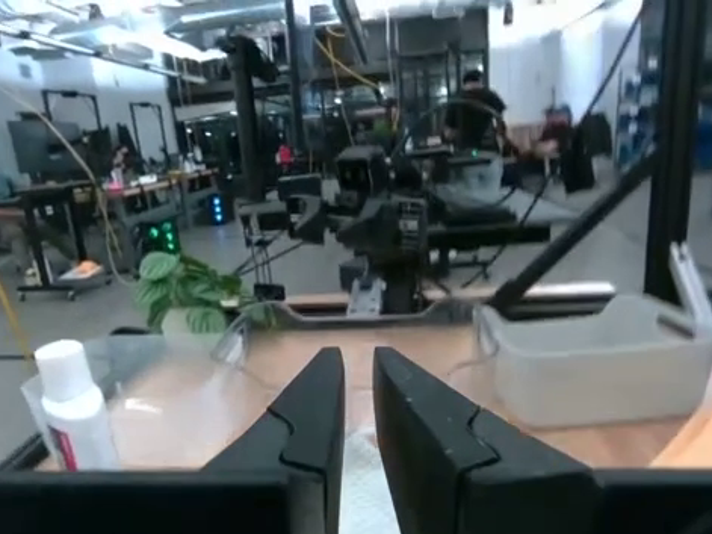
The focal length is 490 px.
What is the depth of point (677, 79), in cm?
60.2
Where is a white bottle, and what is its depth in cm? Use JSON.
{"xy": [76, 410], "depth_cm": 27.8}
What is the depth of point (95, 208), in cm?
437.2
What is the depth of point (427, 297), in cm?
77.4
